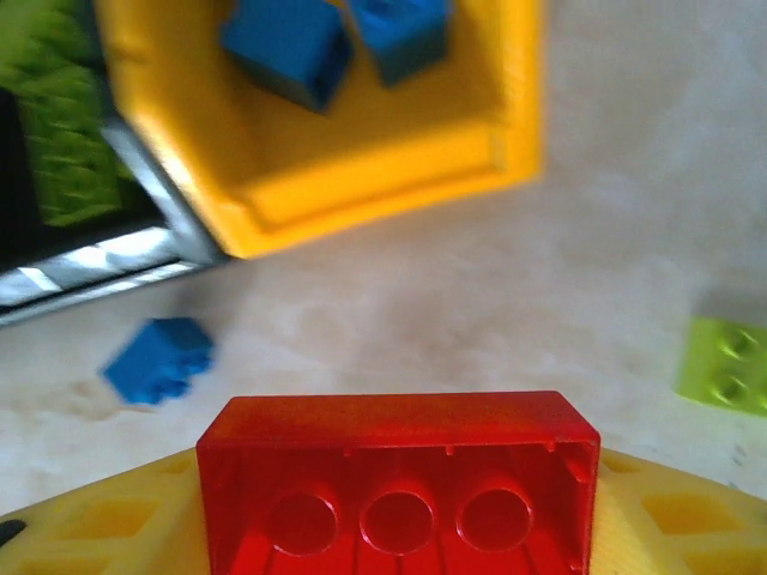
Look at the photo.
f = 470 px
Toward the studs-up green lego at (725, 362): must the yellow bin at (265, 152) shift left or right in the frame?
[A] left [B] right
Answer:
B
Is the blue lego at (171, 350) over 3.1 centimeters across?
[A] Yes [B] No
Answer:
A
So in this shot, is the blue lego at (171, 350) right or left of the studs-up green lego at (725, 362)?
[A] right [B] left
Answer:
B
